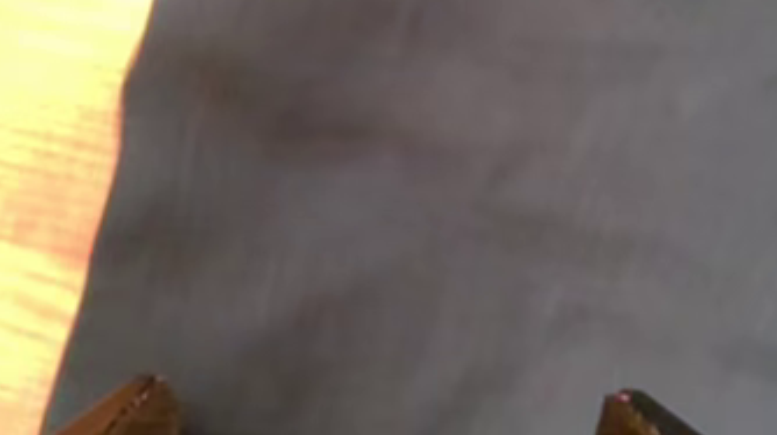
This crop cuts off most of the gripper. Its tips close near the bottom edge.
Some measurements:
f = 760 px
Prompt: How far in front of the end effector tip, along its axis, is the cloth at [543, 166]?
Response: I'd say 11.4 cm.

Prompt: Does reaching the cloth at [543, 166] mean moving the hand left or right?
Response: Right, as far as I can tell.

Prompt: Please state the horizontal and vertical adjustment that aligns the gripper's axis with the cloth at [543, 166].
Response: Move the gripper 4.2 cm to the right and 2.3 cm down.

